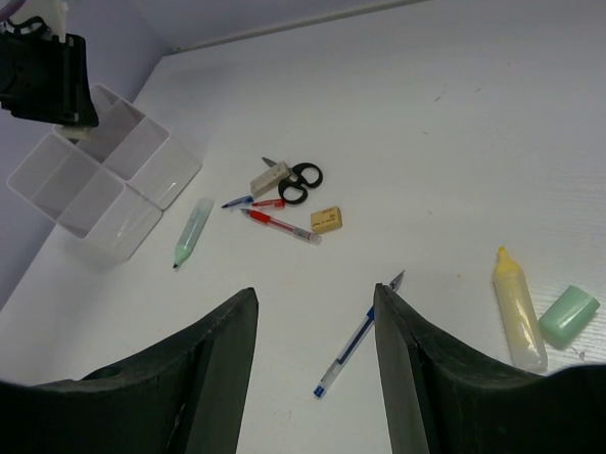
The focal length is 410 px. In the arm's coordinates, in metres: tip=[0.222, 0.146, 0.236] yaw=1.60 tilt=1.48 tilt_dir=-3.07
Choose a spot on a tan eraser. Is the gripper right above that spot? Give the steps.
Tan eraser: at (325, 221)
Spot straight below the gripper: (442, 409)
Gap right in the picture ~ -0.090 m
Gap up in the picture ~ 0.198 m
Picture right, in the arm's axes = (cos(yaw), sin(yaw)) = (cos(1.60), sin(1.60)) = (-0.029, 1.000)
Picture up, in the arm's axes = (-sin(yaw), cos(yaw)) = (-1.000, -0.029)
Move = gap right * picture right + gap up * picture up = -0.090 * (-0.029, 1.000) + 0.198 * (-1.000, -0.029) = (-0.195, -0.096) m
New position = tip + move = (0.222, 0.146) + (-0.195, -0.096) = (0.027, 0.050) m
Distance to move = sqrt((-0.195)**2 + (-0.096)**2) = 0.217 m
Lined up (within 0.02 m)? 0.217 >= 0.02, so no
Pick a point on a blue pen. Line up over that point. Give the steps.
Blue pen: at (353, 348)
Spot straight below the gripper: (442, 409)
Gap right in the picture ~ -0.071 m
Gap up in the picture ~ 0.059 m
Picture right, in the arm's axes = (cos(yaw), sin(yaw)) = (cos(1.60), sin(1.60)) = (-0.029, 1.000)
Picture up, in the arm's axes = (-sin(yaw), cos(yaw)) = (-1.000, -0.029)
Move = gap right * picture right + gap up * picture up = -0.071 * (-0.029, 1.000) + 0.059 * (-1.000, -0.029) = (-0.057, -0.073) m
New position = tip + move = (0.222, 0.146) + (-0.057, -0.073) = (0.165, 0.073) m
Distance to move = sqrt((-0.057)**2 + (-0.073)**2) = 0.093 m
Lined up before moving (within 0.02 m)? 0.093 >= 0.02, so no
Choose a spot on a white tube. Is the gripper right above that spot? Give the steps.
White tube: at (268, 179)
Spot straight below the gripper: (442, 409)
Gap right in the picture ~ -0.167 m
Gap up in the picture ~ 0.284 m
Picture right, in the arm's axes = (cos(yaw), sin(yaw)) = (cos(1.60), sin(1.60)) = (-0.029, 1.000)
Picture up, in the arm's axes = (-sin(yaw), cos(yaw)) = (-1.000, -0.029)
Move = gap right * picture right + gap up * picture up = -0.167 * (-0.029, 1.000) + 0.284 * (-1.000, -0.029) = (-0.279, -0.175) m
New position = tip + move = (0.222, 0.146) + (-0.279, -0.175) = (-0.057, -0.029) m
Distance to move = sqrt((-0.279)**2 + (-0.175)**2) = 0.329 m
Lined up (within 0.02 m)? 0.329 >= 0.02, so no
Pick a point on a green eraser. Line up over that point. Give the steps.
Green eraser: at (569, 313)
Spot straight below the gripper: (442, 409)
Gap right in the picture ~ 0.106 m
Gap up in the picture ~ 0.053 m
Picture right, in the arm's axes = (cos(yaw), sin(yaw)) = (cos(1.60), sin(1.60)) = (-0.029, 1.000)
Picture up, in the arm's axes = (-sin(yaw), cos(yaw)) = (-1.000, -0.029)
Move = gap right * picture right + gap up * picture up = 0.106 * (-0.029, 1.000) + 0.053 * (-1.000, -0.029) = (-0.056, 0.104) m
New position = tip + move = (0.222, 0.146) + (-0.056, 0.104) = (0.166, 0.250) m
Distance to move = sqrt((-0.056)**2 + 0.104**2) = 0.118 m
Lined up before moving (within 0.02 m)? 0.118 >= 0.02, so no
